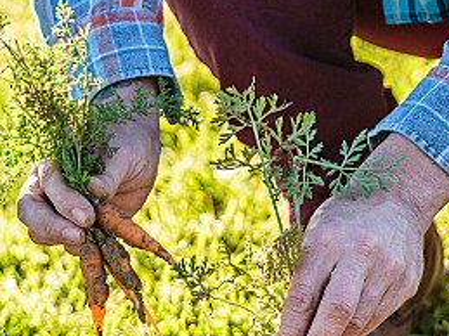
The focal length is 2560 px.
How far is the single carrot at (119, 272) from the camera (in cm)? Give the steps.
Endpoints: (94, 228), (146, 320)
True size ≈ 7.8 cm
Size in pixels = sqrt((146 - 94)^2 + (320 - 228)^2) = 106 px
Distance from the camera = focal length * true size / size in pixels = 2560 * 7.8 / 106 = 188.4 cm
